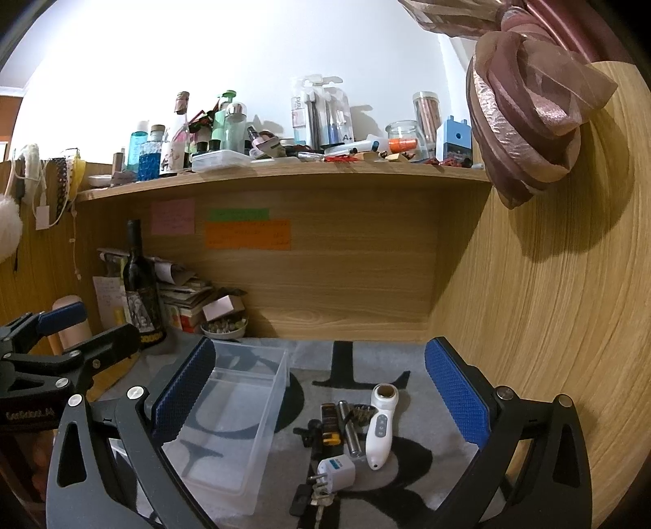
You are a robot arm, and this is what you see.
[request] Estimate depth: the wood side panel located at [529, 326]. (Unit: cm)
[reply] 19.6 cm.
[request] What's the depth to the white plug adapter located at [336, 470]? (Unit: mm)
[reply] 198 mm.
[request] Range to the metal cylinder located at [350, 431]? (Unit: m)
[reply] 0.283 m.
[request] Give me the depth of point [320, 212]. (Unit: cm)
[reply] 51.5 cm.
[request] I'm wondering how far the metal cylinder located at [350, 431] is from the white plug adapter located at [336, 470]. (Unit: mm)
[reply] 89 mm.
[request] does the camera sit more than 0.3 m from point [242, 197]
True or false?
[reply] True.
